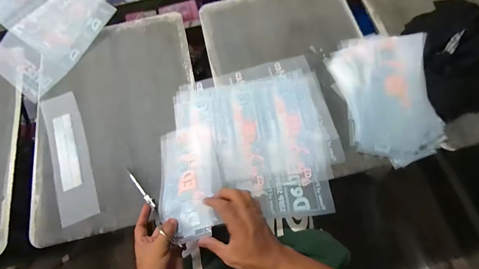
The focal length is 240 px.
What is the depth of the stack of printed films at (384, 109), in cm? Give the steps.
Opposite edges: (371, 36), (398, 168)
Physical span: about 31.1 cm
Apparent span = sqrt((398 - 371)^2 + (168 - 36)^2) = 135 px
Depth = focal length * physical span / apparent span = 240 * 31.1 / 135 = 55.3 cm
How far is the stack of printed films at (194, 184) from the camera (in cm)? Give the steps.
Opposite edges: (190, 127), (189, 241)
Physical span: about 24.2 cm
Apparent span = sqrt((190 - 189)^2 + (241 - 127)^2) = 114 px
Depth = focal length * physical span / apparent span = 240 * 24.2 / 114 = 50.9 cm
